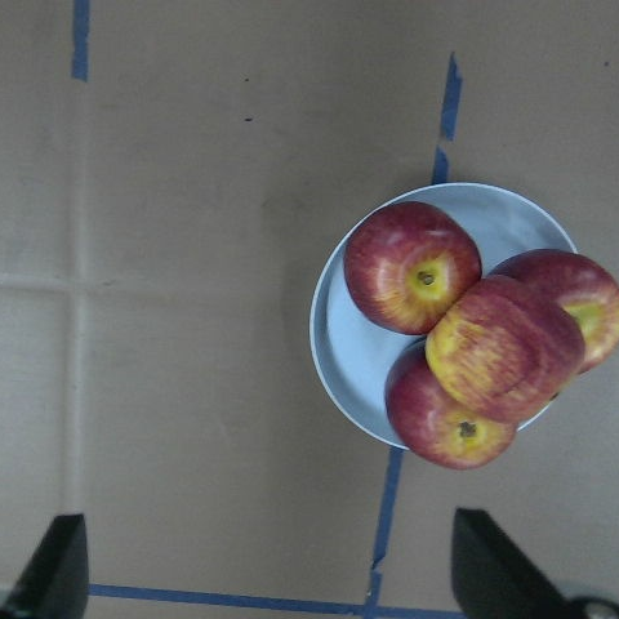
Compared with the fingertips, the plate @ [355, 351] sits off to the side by 7.8 centimeters right.
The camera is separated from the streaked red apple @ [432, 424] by 35.9 centimeters.
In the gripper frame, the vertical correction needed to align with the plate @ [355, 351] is 0.7 centimeters up.
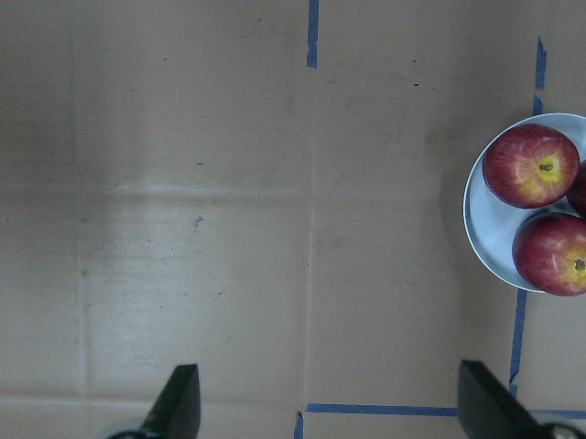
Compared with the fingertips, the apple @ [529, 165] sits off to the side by 19.7 centimeters right.
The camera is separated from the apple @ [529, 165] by 37.7 centimeters.
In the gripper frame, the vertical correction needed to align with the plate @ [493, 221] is 2.9 centimeters up.
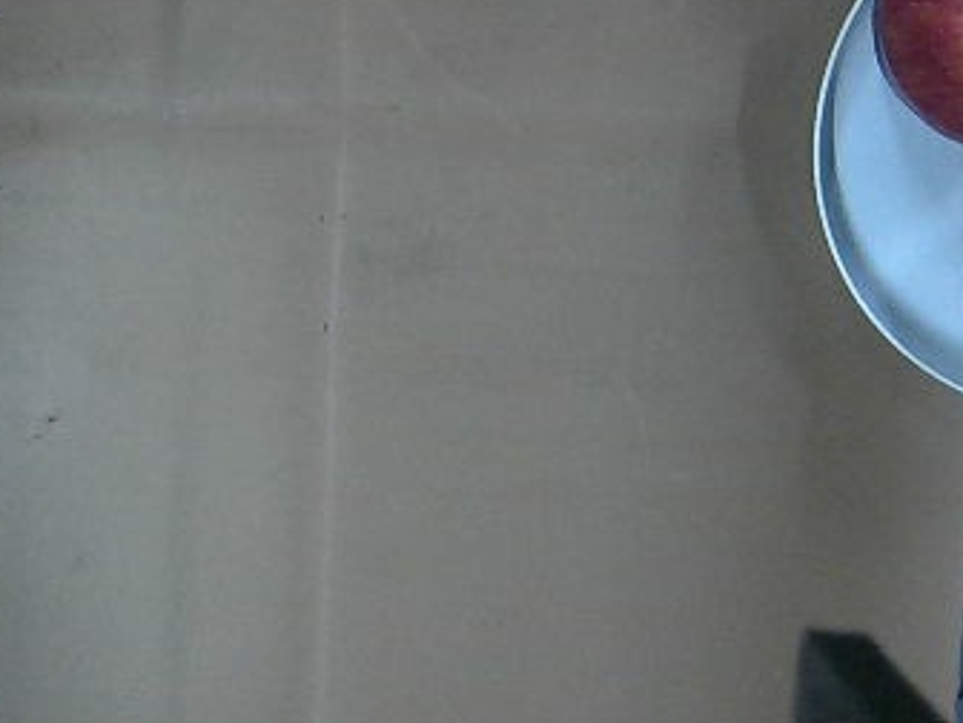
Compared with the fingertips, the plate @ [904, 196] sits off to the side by 19.5 centimeters right.
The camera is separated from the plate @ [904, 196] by 44.5 centimeters.
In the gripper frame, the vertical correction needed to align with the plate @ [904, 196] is 2.9 centimeters up.
